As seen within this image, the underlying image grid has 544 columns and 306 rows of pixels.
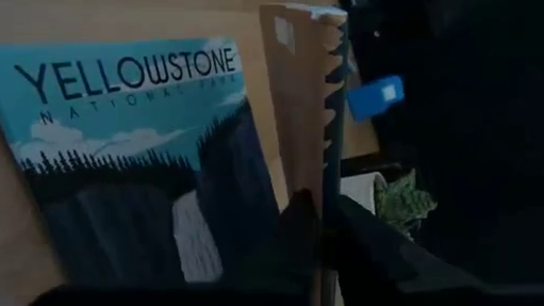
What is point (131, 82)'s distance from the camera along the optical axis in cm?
17.5

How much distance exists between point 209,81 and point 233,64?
1.33 inches

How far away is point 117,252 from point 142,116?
66 mm

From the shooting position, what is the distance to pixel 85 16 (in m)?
0.16

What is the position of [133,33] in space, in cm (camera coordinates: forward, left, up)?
(18.1, 7.1, 6.2)

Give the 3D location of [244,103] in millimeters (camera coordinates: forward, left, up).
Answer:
(255, 20, 36)

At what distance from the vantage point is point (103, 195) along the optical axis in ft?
0.51

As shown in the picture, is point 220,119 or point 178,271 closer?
point 178,271

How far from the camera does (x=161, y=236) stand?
0.575 ft

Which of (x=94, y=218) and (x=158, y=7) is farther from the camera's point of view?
(x=158, y=7)

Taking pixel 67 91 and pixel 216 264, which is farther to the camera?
pixel 216 264

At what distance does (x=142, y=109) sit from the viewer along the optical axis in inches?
7.02

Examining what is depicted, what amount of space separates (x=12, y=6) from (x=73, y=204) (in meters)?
0.08

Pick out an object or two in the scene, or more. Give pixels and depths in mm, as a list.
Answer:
- Yellowstone book (128, 167): 166 mm

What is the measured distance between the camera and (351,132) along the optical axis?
45.9 cm

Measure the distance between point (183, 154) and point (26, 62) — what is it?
0.08 metres

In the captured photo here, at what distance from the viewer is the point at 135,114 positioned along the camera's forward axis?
0.571 feet

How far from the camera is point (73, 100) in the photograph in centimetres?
14.9
